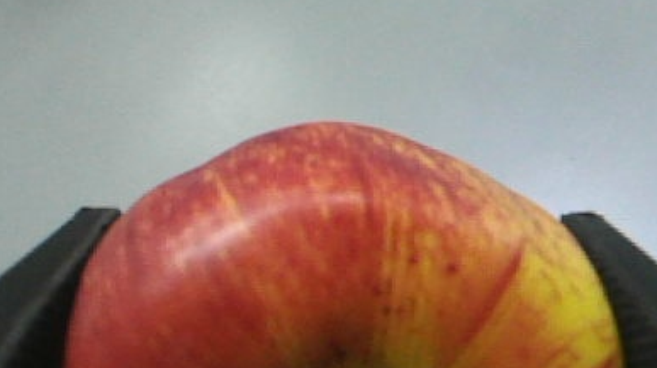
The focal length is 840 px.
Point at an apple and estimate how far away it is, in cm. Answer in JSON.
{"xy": [333, 312], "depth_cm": 9.0}
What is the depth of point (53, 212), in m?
1.401
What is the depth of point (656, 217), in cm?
109.4
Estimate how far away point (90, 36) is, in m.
1.559
